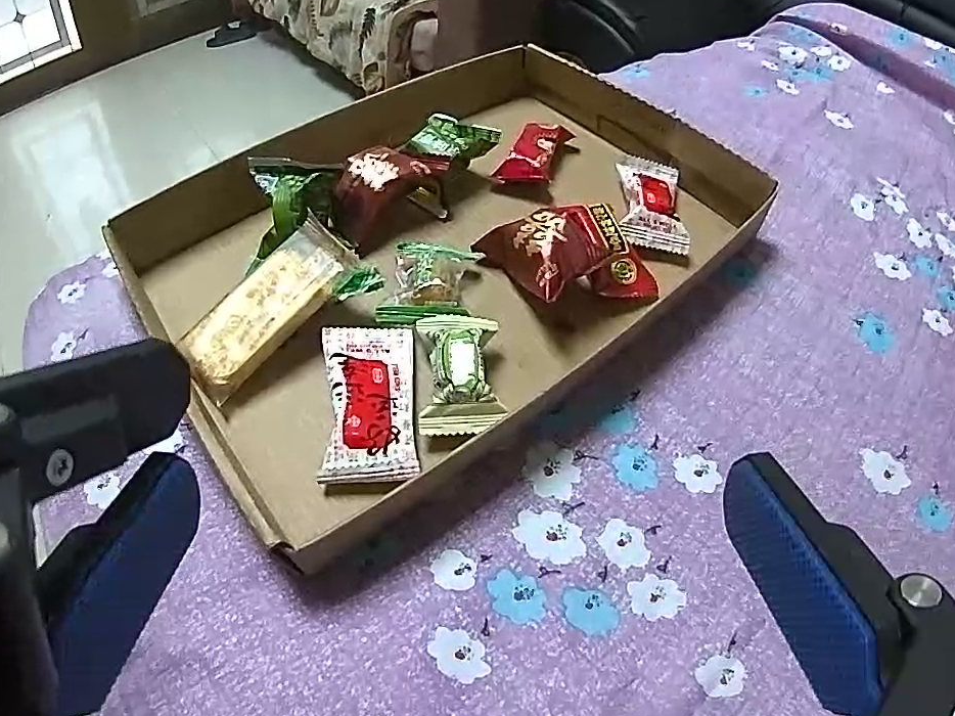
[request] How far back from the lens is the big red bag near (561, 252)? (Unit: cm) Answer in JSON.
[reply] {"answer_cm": 27.9}
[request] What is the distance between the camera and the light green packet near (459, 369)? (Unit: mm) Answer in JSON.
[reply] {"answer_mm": 246}
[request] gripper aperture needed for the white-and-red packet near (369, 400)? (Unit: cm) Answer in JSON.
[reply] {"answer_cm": 3.3}
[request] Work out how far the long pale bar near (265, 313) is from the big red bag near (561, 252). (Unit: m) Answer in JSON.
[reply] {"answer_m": 0.133}
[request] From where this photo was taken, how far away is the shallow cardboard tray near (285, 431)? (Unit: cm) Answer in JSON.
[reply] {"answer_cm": 24.9}
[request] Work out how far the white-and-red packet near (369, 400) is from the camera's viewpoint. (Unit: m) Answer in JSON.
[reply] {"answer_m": 0.245}
